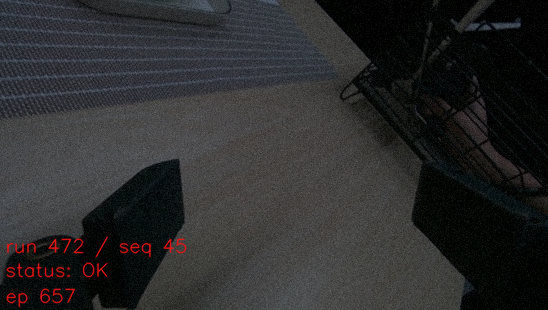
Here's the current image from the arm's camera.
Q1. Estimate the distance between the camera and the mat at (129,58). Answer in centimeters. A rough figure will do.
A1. 20

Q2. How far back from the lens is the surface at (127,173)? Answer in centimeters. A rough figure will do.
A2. 15

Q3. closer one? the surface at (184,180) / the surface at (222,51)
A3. surface at (184,180)

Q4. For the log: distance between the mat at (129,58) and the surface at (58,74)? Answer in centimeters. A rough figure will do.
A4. 5

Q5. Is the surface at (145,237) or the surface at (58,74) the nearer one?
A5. surface at (145,237)

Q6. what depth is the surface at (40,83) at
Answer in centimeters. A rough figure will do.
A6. 15

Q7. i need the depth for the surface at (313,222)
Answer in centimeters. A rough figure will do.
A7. 21

